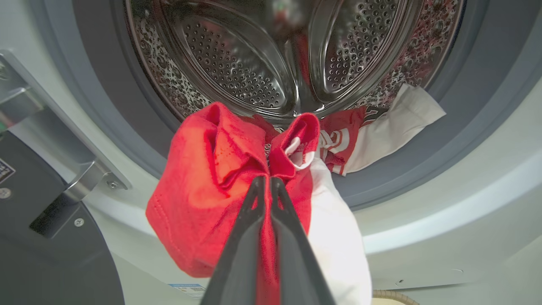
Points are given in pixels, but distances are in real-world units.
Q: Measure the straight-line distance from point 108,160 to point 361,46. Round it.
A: ~47 centimeters
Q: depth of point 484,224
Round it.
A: ~21 centimeters
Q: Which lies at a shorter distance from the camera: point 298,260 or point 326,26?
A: point 298,260
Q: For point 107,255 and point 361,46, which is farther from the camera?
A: point 361,46
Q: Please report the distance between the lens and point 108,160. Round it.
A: ~18 centimeters
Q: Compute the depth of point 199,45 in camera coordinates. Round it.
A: ~43 centimeters
